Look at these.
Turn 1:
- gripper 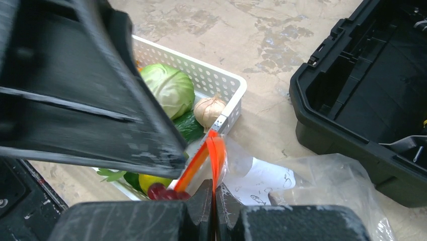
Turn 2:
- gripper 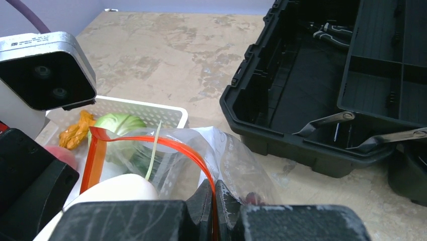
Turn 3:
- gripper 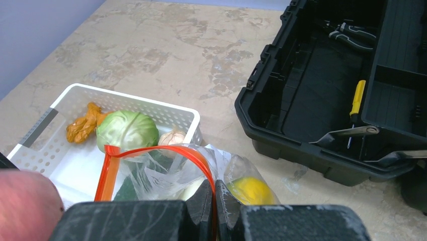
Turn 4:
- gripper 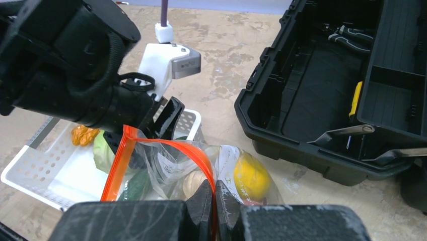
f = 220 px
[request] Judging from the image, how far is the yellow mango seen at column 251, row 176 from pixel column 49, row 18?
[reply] That's roughly 24.2 cm.
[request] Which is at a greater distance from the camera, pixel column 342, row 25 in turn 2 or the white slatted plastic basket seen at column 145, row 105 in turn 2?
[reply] Pixel column 342, row 25 in turn 2 lies farther out.
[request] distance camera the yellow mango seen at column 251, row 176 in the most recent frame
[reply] It's roughly 27.1 cm from the lens.
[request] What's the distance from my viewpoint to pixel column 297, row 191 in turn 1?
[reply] 30.1 cm.
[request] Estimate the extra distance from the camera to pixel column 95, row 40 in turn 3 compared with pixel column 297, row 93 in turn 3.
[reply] By about 22.5 cm.
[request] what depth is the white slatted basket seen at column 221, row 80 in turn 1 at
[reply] The white slatted basket seen at column 221, row 80 in turn 1 sits about 33.5 cm away.
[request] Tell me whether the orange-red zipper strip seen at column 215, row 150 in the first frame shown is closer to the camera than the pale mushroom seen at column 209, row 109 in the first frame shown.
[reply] yes
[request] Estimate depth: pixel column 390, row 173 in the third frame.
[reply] I'd say 23.7 cm.
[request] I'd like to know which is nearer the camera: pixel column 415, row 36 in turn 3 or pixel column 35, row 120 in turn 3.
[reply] Pixel column 415, row 36 in turn 3.
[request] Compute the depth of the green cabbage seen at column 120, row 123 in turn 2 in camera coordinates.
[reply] Close to 36.1 cm.
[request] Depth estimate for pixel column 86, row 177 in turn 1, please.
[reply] It's 36.0 cm away.
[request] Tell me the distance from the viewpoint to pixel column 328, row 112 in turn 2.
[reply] Estimated at 40.1 cm.
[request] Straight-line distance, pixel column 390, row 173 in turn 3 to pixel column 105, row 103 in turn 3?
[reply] Just about 48.7 cm.
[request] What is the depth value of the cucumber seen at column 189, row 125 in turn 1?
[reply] I'd say 33.5 cm.
